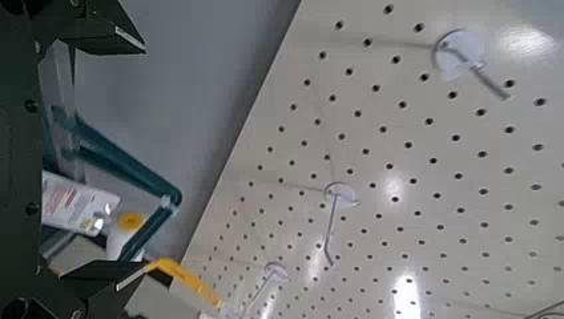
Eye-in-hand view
What's the camera depth reading for the divider at [104, 157]?
a) 25.5cm
b) 11.8cm
c) 55.3cm
d) 119.9cm
a
Estimate the true distance between the point at [512, 176] and the divider at [104, 157].
a) 11.5cm
b) 37.1cm
c) 66.8cm
d) 20.6cm
b
Report the point-to-point distance between the point at [176, 196] and the point at [64, 149].
a) 11.6cm
b) 6.9cm
c) 4.2cm
a
